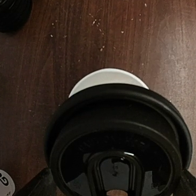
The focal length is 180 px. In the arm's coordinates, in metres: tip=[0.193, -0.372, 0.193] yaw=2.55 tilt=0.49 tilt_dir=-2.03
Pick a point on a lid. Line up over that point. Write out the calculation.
Lid: pixel (119, 140)
Where the gripper would land: (114, 180)
Gap right in the image ~ 0.002 m
Gap up in the image ~ 0.027 m
Image right, in the arm's axes = (cos(yaw), sin(yaw)) = (cos(2.55), sin(2.55)) = (-0.830, 0.558)
Image up, in the arm's axes = (-sin(yaw), cos(yaw)) = (-0.558, -0.830)
Move = gap right * image right + gap up * image up = 0.002 * (-0.830, 0.558) + 0.027 * (-0.558, -0.830) = (-0.017, -0.021) m
Goal = tip + move = (0.193, -0.372) + (-0.017, -0.021) = (0.176, -0.393) m
Distance to move = sqrt((-0.017)**2 + (-0.021)**2) = 0.027 m
Lined up to begin with (within 0.02 m)? 0.027 >= 0.02, so no
